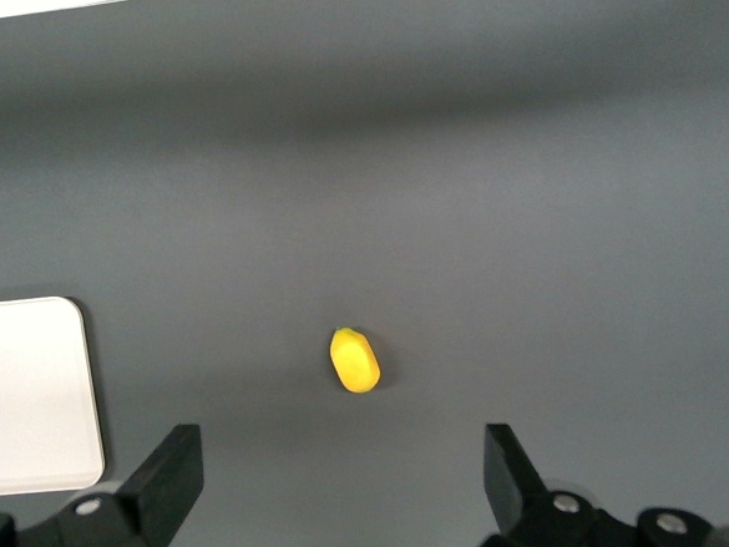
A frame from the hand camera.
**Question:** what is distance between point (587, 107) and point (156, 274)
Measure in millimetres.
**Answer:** 543 millimetres

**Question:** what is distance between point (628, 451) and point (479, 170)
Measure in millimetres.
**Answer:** 383 millimetres

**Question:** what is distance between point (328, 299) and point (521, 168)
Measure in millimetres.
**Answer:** 272 millimetres

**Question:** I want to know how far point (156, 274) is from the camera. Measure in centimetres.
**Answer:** 61.2 centimetres

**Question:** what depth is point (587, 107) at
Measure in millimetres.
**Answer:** 551 millimetres

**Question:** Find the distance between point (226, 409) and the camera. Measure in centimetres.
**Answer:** 62.5 centimetres

